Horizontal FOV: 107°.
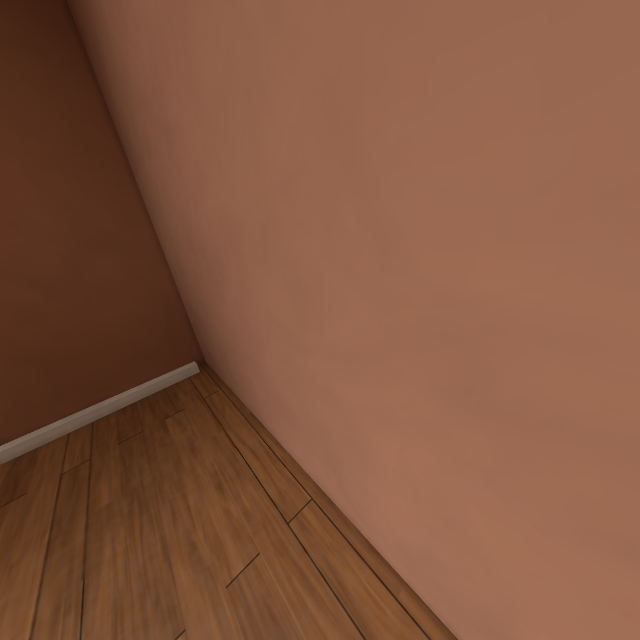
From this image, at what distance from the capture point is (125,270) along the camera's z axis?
187.3 cm

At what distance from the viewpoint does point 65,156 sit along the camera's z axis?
1552 mm

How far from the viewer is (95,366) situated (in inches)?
73.99

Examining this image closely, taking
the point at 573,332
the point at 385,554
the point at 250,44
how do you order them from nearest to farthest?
1. the point at 573,332
2. the point at 250,44
3. the point at 385,554

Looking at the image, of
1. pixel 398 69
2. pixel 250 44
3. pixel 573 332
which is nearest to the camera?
pixel 573 332

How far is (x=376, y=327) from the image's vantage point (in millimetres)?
501

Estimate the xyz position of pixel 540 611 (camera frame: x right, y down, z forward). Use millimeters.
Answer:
(417, 551, 448)

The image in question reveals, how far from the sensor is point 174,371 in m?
2.174

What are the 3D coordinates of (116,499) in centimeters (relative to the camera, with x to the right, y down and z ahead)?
(-106.2, 93.7, 123.8)

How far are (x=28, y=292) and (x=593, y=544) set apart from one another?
2679mm

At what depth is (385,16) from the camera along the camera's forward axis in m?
0.299

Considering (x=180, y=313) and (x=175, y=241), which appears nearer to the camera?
(x=175, y=241)

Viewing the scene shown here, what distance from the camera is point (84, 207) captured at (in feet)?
5.435

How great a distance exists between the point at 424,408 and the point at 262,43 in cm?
78.3

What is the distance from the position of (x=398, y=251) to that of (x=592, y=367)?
279 mm

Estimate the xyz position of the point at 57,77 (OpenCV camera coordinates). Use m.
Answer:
(-1.621, -1.497, 1.465)

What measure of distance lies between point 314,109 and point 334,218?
184mm

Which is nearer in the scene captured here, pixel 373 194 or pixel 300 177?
pixel 373 194

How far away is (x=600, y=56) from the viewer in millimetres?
200

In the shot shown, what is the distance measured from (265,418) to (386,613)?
0.951m

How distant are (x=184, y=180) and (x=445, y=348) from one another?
1216 millimetres

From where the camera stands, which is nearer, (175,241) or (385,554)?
(385,554)

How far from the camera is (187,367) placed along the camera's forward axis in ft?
7.248
